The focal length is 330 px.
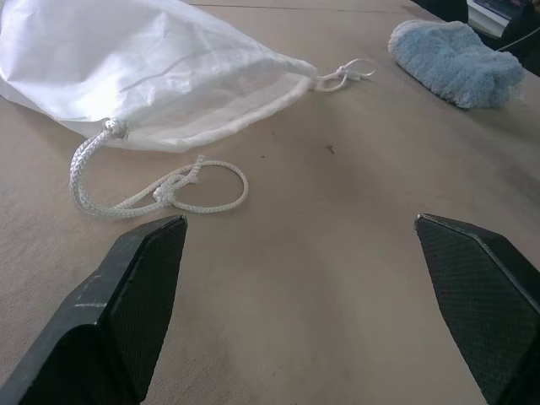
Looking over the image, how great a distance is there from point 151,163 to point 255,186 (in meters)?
0.05

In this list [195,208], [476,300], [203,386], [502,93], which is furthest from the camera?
[502,93]

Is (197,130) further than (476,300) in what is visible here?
Yes

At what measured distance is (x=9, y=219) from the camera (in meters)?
0.12

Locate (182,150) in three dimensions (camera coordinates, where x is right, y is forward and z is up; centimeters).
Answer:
(-4.3, 16.5, 2.6)

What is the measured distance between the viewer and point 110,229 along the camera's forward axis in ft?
0.43

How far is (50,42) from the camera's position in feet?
0.50

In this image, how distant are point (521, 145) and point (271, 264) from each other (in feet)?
0.94

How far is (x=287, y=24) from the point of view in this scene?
0.33 m

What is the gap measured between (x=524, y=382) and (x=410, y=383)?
0.07 metres

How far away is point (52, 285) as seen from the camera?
0.11 metres

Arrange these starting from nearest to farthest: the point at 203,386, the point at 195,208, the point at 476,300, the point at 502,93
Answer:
1. the point at 476,300
2. the point at 203,386
3. the point at 195,208
4. the point at 502,93

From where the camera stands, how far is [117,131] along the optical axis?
0.13 meters

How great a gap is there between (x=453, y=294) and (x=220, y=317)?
0.08 m

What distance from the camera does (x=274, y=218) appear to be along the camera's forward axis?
0.518ft

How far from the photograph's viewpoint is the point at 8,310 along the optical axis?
103 mm

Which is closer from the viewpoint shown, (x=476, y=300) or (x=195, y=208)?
(x=476, y=300)

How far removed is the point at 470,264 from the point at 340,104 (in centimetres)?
19.6

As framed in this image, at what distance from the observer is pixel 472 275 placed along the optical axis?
7.4cm

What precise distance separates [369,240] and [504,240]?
3.82 inches

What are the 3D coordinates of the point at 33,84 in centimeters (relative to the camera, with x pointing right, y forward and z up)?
(-10.9, 15.1, 5.5)

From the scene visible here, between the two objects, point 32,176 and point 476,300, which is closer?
point 476,300

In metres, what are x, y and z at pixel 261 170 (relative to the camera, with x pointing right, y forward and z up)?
(-0.005, 0.176, 0.017)
